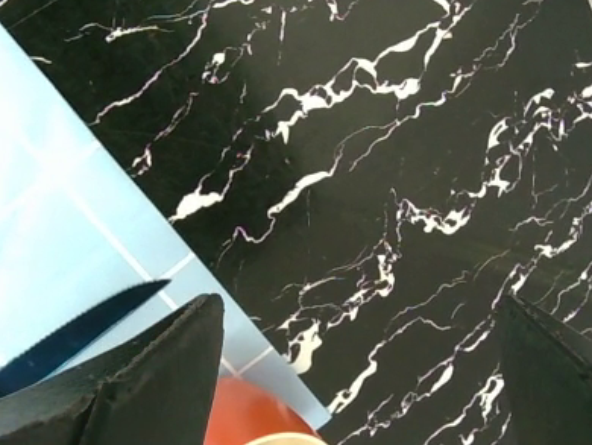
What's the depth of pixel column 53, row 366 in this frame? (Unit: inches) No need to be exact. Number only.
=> 13
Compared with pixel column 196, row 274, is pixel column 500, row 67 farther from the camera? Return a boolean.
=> true
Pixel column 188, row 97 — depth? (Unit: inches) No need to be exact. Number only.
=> 14
